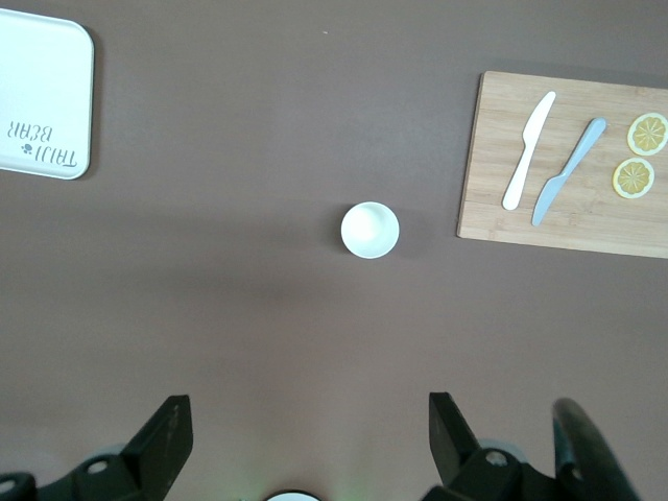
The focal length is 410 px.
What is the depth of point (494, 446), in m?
0.685
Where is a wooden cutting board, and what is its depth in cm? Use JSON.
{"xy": [588, 218], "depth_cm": 60.0}
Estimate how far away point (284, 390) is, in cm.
66.9
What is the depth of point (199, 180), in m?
0.606
